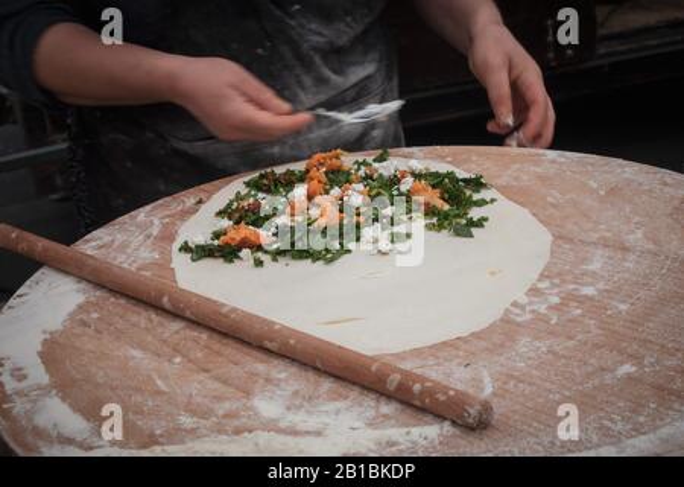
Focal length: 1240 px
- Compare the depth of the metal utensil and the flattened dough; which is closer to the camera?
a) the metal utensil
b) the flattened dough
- b) the flattened dough
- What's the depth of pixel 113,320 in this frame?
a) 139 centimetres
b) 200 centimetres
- a) 139 centimetres
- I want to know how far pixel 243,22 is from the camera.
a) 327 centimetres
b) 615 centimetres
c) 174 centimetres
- c) 174 centimetres
